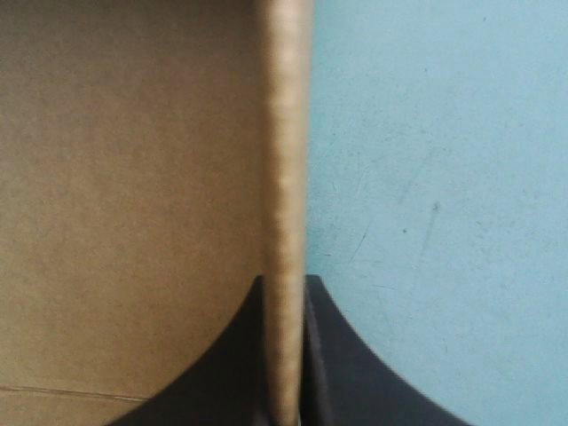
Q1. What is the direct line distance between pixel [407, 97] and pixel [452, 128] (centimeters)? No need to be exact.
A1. 5

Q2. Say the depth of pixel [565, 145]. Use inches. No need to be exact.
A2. 16

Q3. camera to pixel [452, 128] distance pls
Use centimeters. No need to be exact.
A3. 43

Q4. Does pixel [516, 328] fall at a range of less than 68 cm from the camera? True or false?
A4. True

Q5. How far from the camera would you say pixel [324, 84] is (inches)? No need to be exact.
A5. 18

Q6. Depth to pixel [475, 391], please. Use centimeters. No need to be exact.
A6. 36

